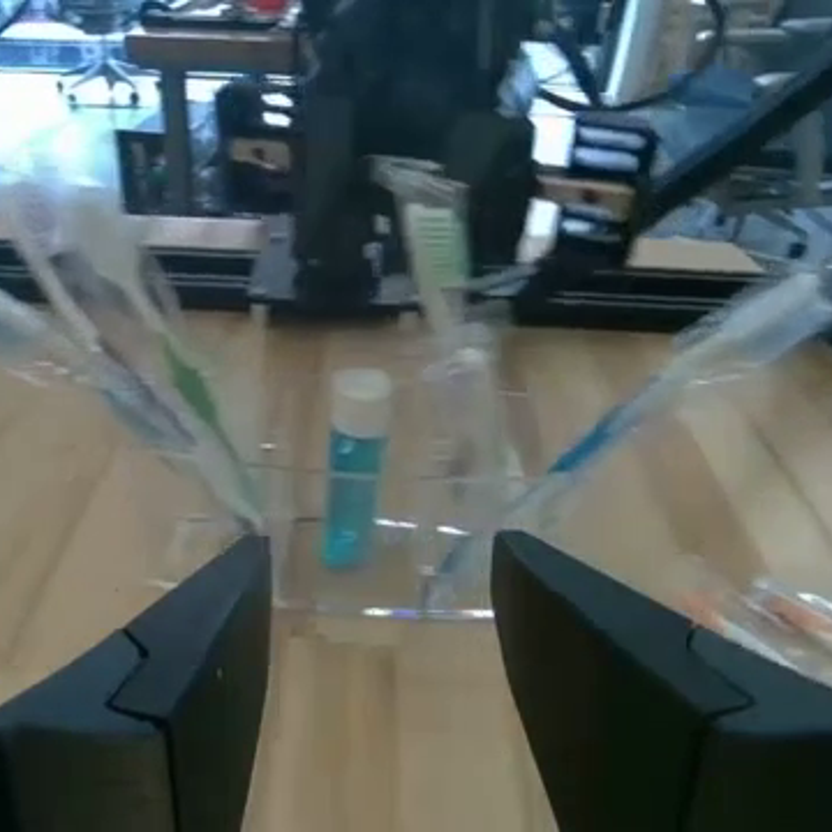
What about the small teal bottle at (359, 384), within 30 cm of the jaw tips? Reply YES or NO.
YES
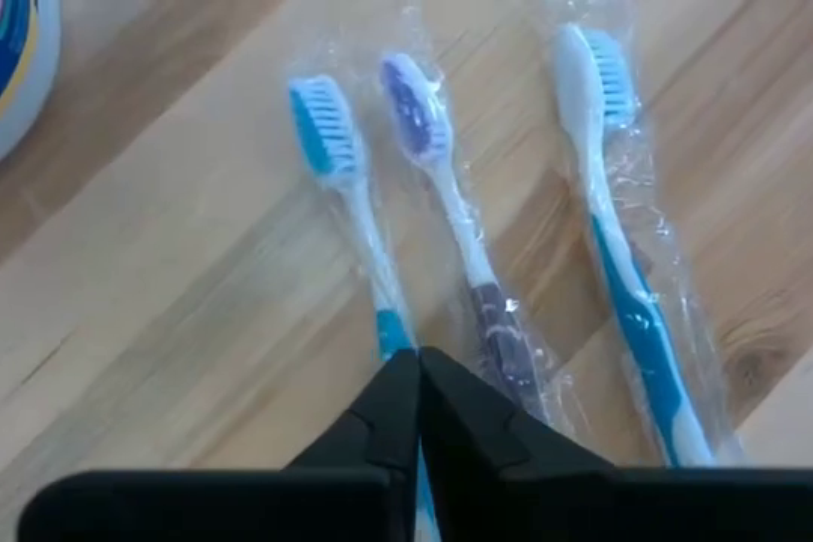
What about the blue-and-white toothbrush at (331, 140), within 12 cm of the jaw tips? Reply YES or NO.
YES
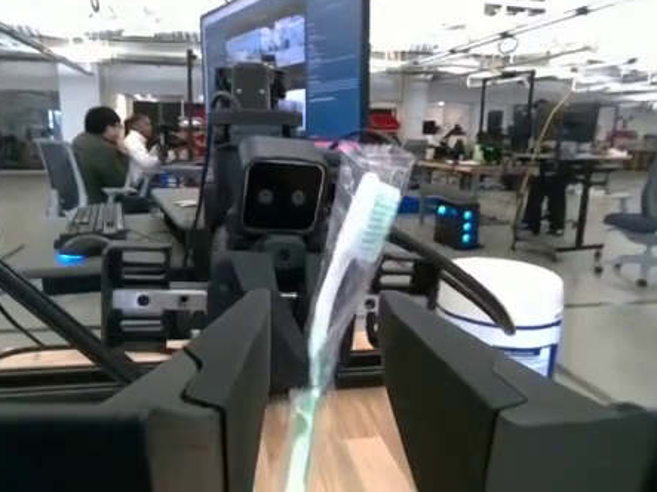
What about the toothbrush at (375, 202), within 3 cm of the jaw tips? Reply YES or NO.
NO
